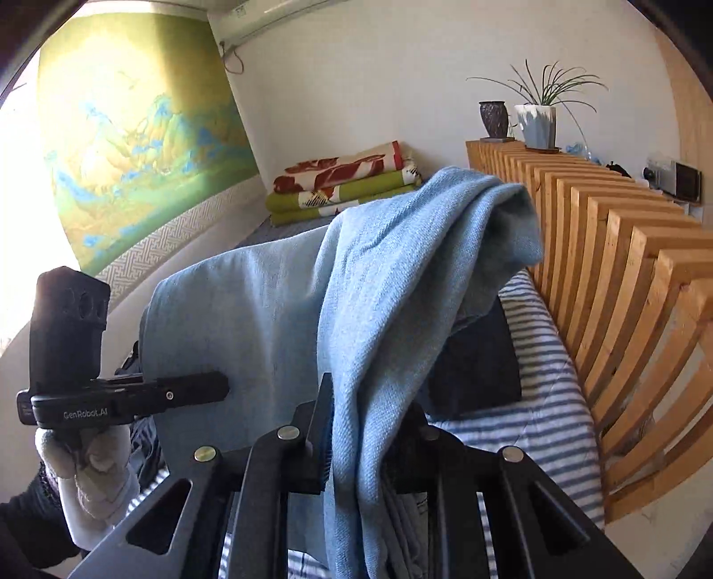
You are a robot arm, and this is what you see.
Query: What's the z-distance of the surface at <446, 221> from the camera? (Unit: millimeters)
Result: 83 mm.
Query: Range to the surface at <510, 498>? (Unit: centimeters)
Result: 4.8 cm.
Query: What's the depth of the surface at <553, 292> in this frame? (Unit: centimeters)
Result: 44.5 cm.
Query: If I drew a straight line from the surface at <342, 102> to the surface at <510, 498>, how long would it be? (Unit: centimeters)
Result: 189.2 cm.
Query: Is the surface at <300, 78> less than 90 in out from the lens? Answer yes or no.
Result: Yes.
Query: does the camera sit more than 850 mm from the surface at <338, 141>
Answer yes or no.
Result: Yes.
